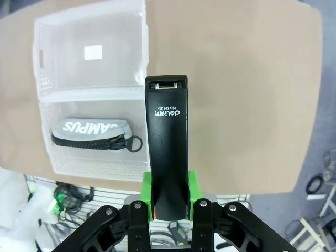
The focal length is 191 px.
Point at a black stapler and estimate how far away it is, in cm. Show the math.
Pixel: (168, 144)
Edge pixels: (148, 148), (187, 147)
Span in the image = sqrt((187 - 148)^2 + (148 - 147)^2) = 39 px
Physical span ≈ 2.8 cm
Depth = focal length * physical span / span in the image = 191 * 2.8 / 39 = 13.7 cm
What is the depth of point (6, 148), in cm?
55.1
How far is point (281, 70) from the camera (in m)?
0.422
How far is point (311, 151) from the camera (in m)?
1.461
